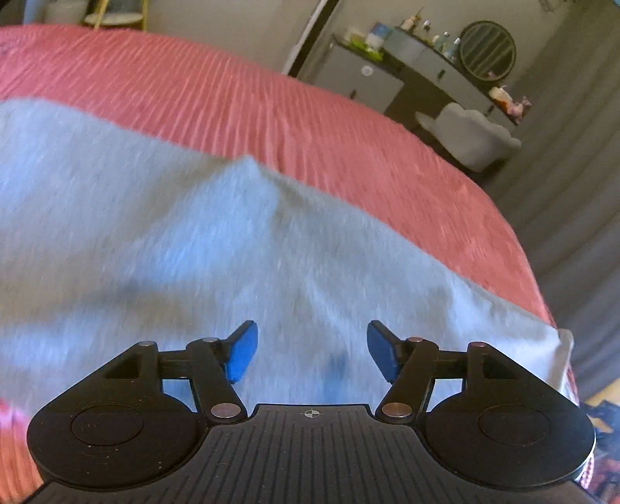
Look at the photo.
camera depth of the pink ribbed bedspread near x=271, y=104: 0.377 meters
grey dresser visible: Yes
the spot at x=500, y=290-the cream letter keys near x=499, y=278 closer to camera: No cream letter keys in this image
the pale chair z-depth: 1.179 meters
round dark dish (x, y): Not found
